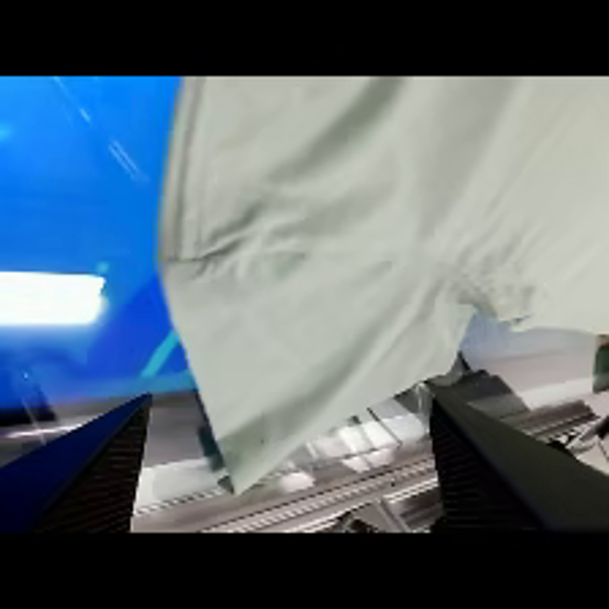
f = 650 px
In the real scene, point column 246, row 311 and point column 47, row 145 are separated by 13.7 cm, point to point.
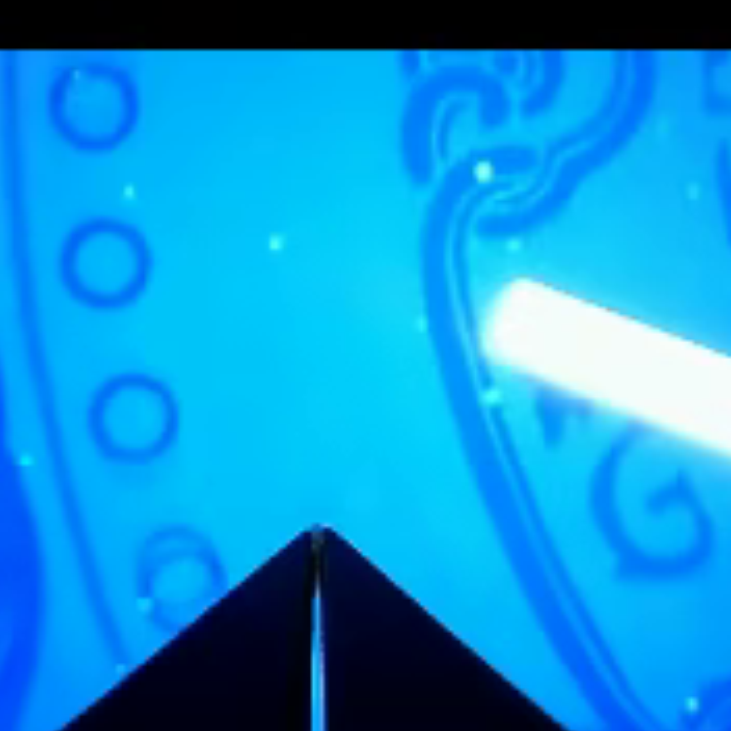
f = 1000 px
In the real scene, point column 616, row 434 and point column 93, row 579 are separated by 22.8 cm, point to point.
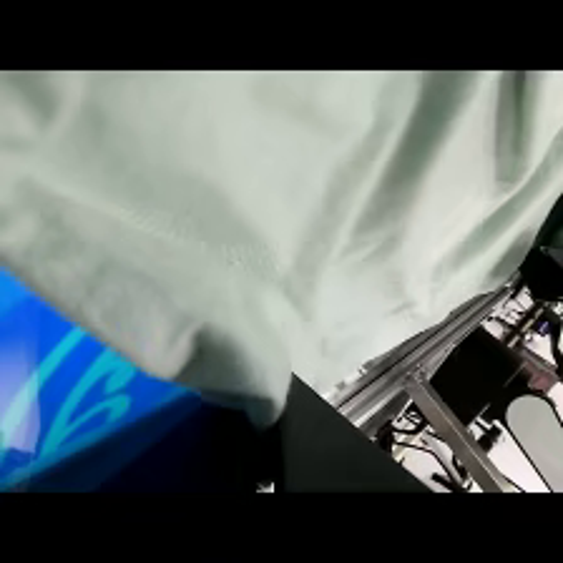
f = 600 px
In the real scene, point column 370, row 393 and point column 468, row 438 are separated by 10.2 cm, point to point.
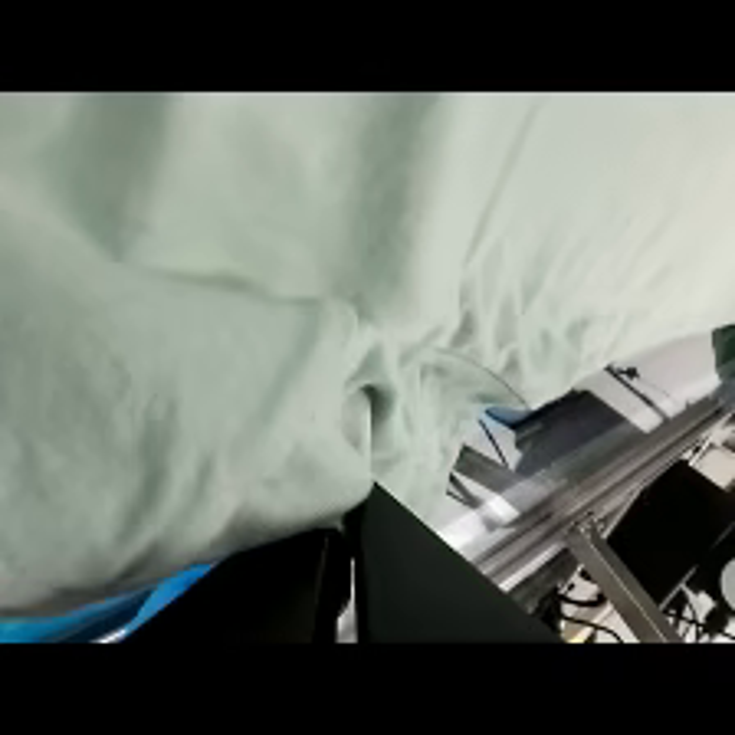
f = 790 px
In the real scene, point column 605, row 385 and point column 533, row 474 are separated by 7.3 cm, point to point.
